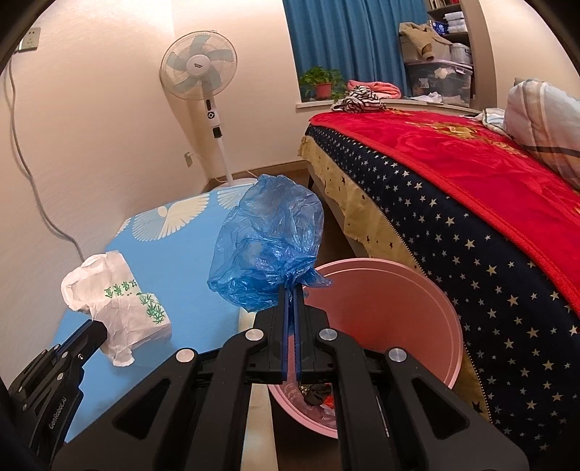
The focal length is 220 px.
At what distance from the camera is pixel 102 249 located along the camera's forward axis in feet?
1.531

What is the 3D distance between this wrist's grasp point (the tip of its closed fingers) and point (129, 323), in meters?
0.156

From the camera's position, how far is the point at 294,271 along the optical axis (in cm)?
11.7

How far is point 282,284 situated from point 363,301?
0.271 metres

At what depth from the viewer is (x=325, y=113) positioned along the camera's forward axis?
0.940 metres

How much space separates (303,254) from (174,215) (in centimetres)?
53.3

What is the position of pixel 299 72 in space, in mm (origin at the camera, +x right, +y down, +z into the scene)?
(92, -1512, 1624)

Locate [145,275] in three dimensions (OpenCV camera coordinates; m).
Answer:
(-0.281, 0.073, 0.366)

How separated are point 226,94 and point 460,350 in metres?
1.623

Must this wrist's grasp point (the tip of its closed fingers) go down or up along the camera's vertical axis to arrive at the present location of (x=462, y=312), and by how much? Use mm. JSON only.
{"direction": "down", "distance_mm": 54}

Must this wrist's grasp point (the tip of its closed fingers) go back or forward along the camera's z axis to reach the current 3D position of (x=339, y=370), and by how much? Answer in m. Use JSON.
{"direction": "back", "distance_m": 0.070}

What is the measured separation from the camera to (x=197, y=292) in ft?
1.019

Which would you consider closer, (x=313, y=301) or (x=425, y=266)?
(x=425, y=266)

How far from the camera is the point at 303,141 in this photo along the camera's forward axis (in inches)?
43.78

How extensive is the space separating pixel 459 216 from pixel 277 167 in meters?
1.491

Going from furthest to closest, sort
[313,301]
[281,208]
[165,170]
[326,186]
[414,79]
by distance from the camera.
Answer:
[414,79], [165,170], [326,186], [313,301], [281,208]

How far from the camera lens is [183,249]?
414 millimetres

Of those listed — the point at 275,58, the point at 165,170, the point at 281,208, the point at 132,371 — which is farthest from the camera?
the point at 275,58

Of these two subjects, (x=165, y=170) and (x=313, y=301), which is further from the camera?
(x=165, y=170)

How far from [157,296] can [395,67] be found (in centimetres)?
262.8

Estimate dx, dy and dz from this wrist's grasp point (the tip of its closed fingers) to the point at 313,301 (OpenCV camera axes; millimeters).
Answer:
(36, 61, 204)

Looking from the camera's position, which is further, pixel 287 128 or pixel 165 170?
pixel 287 128

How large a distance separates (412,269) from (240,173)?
4.804 ft

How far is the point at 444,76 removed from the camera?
1221 mm

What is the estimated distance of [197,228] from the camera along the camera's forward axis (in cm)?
47.0

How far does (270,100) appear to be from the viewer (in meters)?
1.297

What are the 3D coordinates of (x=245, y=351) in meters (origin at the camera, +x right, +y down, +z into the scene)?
(-0.015, 0.039, 0.068)
